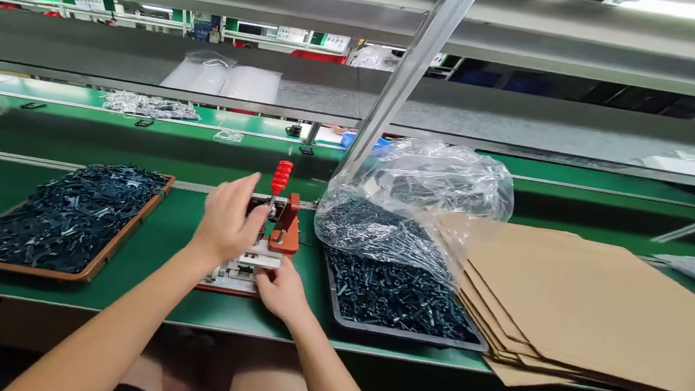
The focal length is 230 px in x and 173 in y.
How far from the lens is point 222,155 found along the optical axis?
3.634 ft

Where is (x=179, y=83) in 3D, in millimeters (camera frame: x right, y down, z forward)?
(-375, -351, 403)

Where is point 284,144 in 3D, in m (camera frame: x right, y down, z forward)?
(-0.374, -0.425, 1.381)

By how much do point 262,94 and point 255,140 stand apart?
730 millimetres

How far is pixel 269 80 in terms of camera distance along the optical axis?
1.683 ft

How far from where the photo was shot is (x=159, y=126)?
2.735 feet

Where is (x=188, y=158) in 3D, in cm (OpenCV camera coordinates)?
(-84.7, -25.7, 104.0)

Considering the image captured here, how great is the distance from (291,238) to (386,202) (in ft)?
1.03

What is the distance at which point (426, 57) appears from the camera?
0.44 meters

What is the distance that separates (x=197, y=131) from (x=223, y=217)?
986mm

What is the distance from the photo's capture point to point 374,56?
0.90 metres

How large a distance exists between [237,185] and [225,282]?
0.934 ft

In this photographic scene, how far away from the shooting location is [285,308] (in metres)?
0.38

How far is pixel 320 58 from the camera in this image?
2.464 feet

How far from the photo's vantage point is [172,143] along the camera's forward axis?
2.835ft

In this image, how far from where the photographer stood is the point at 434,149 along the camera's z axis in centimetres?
52.0
